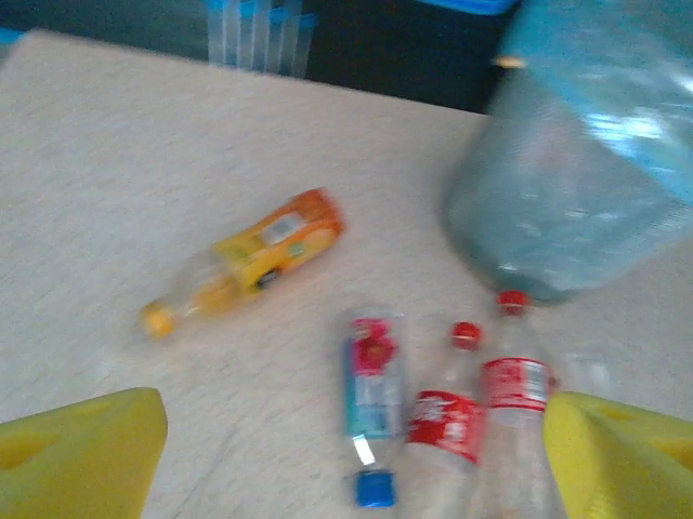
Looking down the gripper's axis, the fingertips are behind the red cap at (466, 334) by 257 mm.
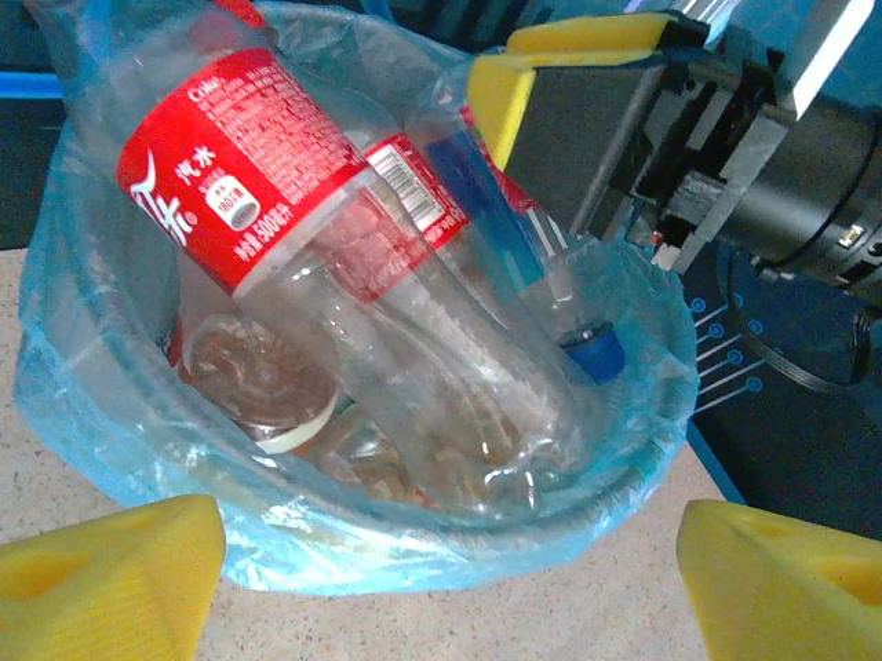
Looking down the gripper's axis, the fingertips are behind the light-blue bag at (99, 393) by 43 mm.
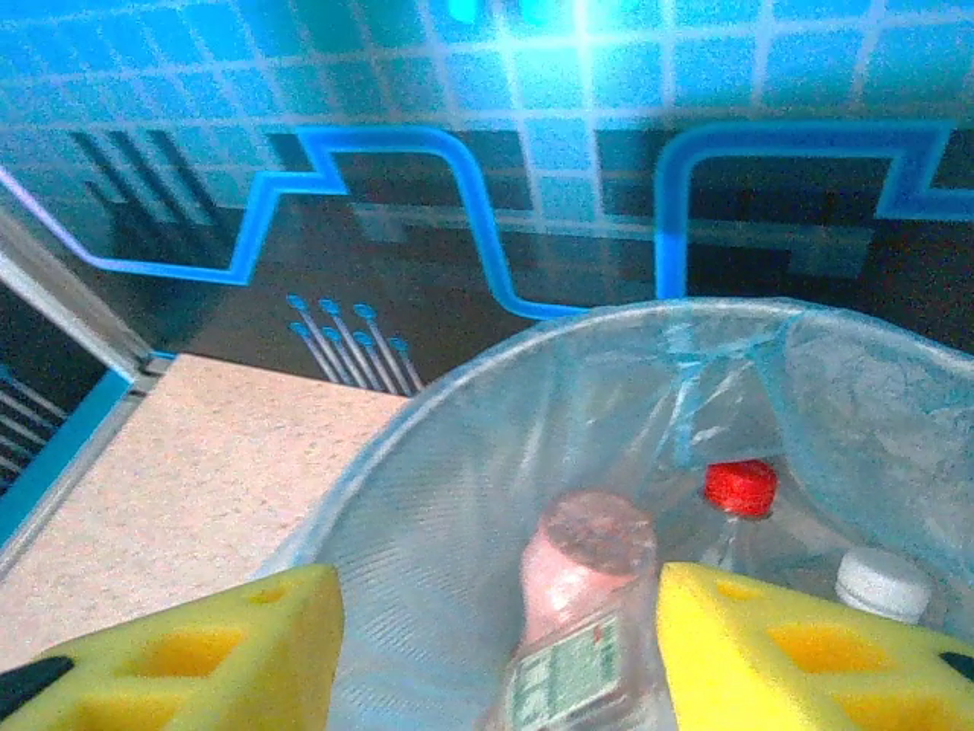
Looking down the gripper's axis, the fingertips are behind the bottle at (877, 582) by 108 mm.
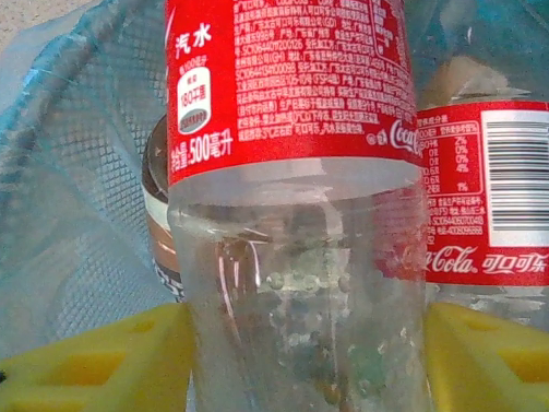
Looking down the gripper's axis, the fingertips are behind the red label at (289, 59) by 6 mm.
